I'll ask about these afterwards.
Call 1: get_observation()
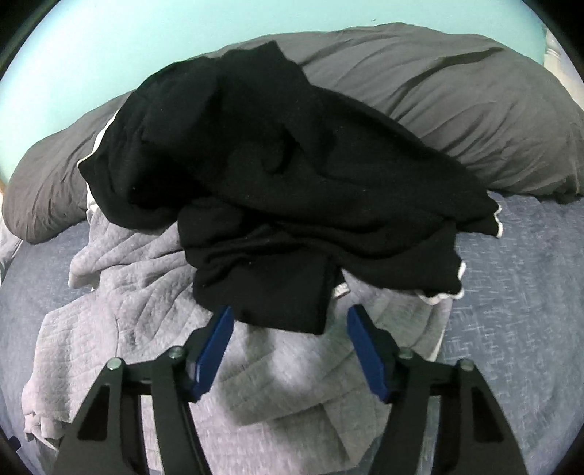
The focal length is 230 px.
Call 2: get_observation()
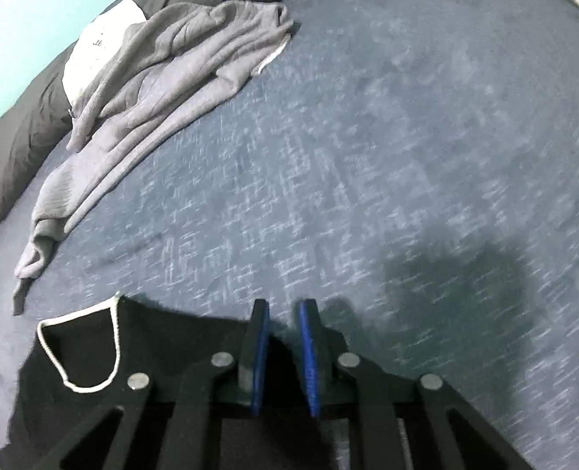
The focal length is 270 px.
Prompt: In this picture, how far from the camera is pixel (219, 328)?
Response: 0.154 m, roughly.

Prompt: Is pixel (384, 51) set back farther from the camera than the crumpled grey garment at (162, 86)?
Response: nope

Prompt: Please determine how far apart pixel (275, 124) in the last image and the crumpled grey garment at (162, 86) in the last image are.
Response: Best guess: 0.192 m.

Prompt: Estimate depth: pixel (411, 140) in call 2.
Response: The depth is 0.170 m.

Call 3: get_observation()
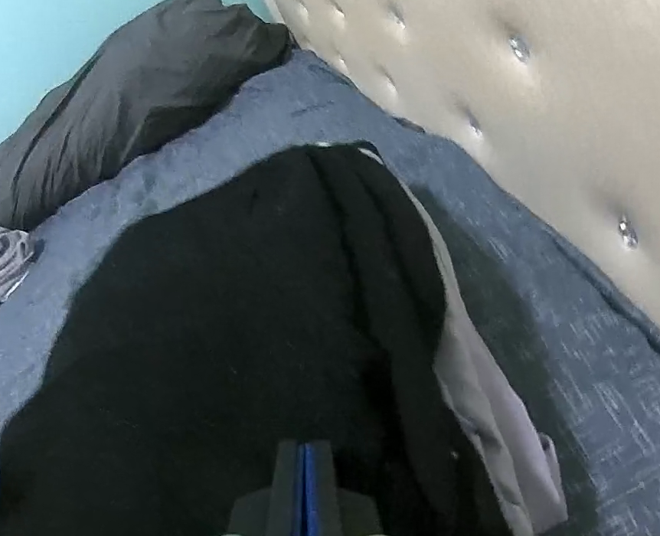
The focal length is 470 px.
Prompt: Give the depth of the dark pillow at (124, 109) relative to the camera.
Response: It's about 0.854 m away.

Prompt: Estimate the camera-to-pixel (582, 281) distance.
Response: 0.283 m or so.

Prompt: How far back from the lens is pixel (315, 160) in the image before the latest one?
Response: I'd say 0.191 m.

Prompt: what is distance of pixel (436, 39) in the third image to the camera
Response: 0.376 m from the camera.

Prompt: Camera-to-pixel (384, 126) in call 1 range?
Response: Approximately 0.148 m.

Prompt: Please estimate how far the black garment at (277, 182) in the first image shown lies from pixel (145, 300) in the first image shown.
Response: Straight line: 0.132 m.

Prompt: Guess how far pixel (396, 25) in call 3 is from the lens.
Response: Pixel (396, 25) in call 3 sits about 0.436 m away.

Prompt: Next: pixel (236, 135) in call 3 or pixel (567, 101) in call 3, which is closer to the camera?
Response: Pixel (567, 101) in call 3 is closer to the camera.

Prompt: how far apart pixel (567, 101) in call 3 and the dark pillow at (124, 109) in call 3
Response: Just about 0.846 m.

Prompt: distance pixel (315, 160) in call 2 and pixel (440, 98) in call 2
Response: Estimated: 0.120 m.

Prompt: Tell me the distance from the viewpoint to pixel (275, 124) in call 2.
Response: 0.223 m, roughly.

